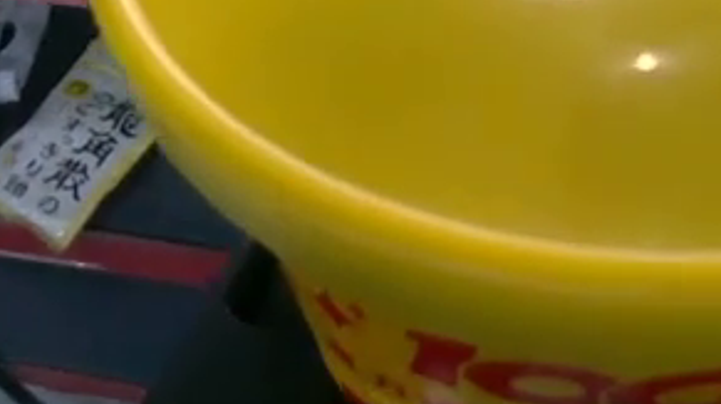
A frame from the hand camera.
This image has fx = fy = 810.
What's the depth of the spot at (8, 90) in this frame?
approx. 86.7 cm
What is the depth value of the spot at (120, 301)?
approx. 121.3 cm
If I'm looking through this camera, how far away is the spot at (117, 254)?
approx. 81.7 cm
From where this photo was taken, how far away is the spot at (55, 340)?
approx. 120.5 cm
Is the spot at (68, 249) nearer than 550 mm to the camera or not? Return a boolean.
false
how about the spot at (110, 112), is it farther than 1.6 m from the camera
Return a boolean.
false
